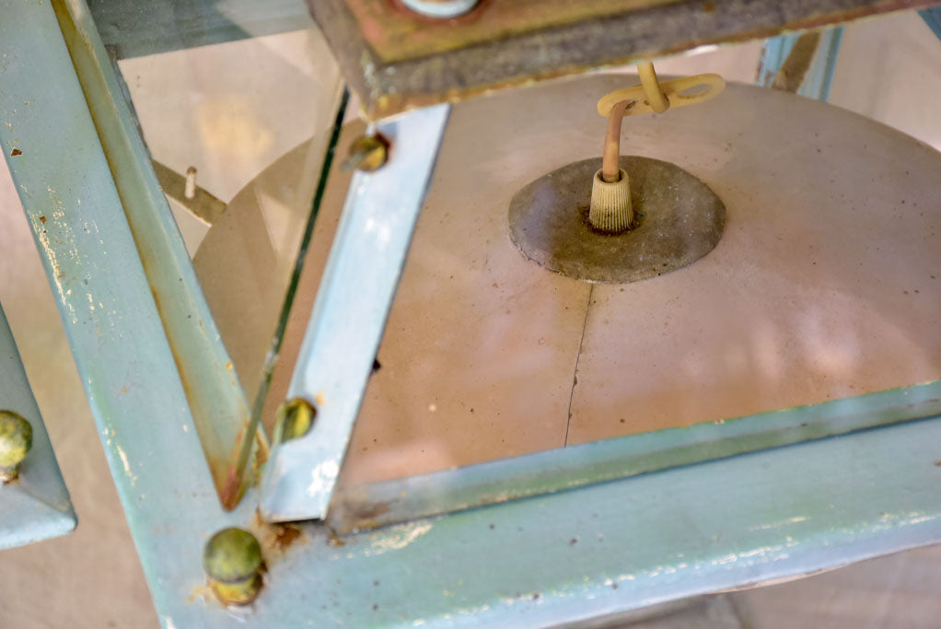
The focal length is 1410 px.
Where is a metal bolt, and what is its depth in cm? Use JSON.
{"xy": [233, 566], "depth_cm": 41.0}
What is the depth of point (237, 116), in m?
0.545
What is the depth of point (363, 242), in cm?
38.9
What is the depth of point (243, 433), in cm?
43.2
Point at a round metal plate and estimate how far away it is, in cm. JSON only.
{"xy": [630, 252], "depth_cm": 60.0}
